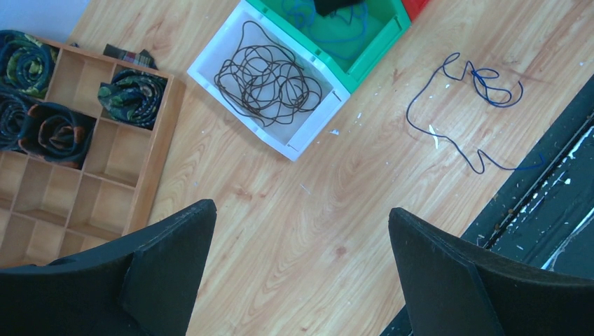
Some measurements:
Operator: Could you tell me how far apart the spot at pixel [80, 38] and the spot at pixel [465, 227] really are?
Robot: 68.6 cm
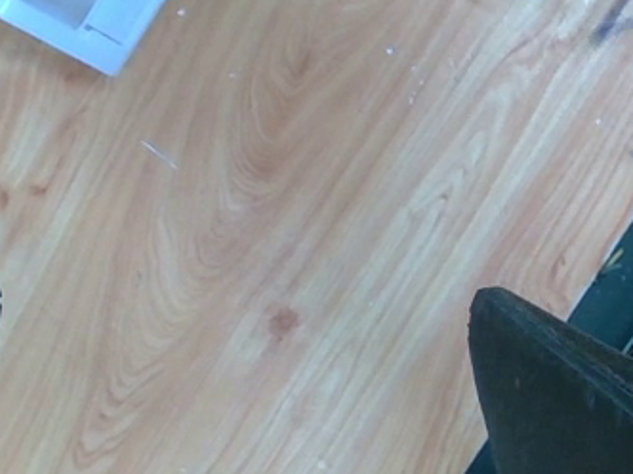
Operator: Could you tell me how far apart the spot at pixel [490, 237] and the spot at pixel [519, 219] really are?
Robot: 1.6 cm
